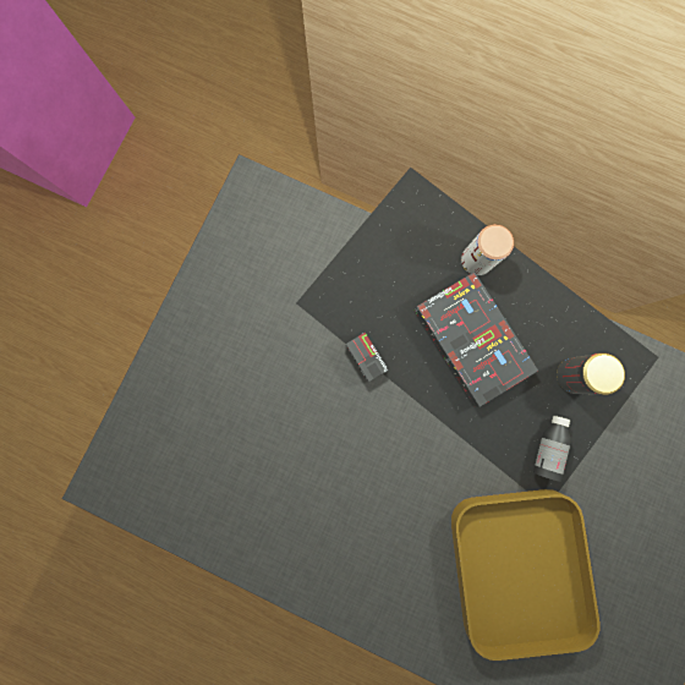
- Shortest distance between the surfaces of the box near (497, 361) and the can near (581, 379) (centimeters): 5.1 cm
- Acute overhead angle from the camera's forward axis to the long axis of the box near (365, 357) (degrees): 29 deg
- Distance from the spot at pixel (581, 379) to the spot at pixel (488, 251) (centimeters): 28.9 cm
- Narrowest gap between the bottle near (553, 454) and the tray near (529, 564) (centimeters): 2.2 cm
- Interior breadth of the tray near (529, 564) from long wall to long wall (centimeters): 23.2 cm
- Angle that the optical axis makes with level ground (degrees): 84 deg
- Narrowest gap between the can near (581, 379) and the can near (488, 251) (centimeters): 23.7 cm
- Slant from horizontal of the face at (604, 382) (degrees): 0 deg
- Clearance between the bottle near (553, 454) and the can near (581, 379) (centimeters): 5.6 cm
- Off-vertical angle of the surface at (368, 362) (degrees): 89 deg
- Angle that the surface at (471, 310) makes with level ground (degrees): 0 deg
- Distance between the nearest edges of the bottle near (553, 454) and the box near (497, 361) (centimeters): 9.2 cm
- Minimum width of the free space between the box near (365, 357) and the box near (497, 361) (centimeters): 11.4 cm
